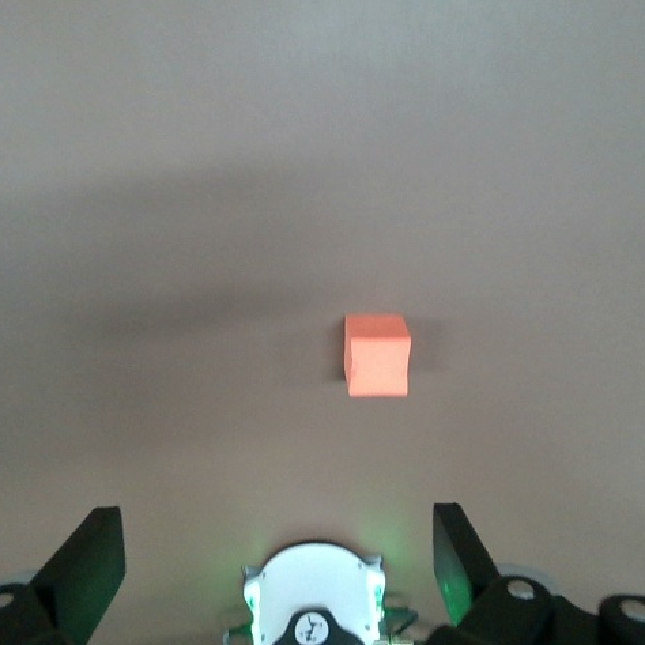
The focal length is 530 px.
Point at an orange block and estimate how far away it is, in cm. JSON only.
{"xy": [374, 338], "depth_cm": 50.5}
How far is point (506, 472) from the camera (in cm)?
65.3
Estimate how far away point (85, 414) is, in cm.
60.3
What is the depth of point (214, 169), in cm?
49.7
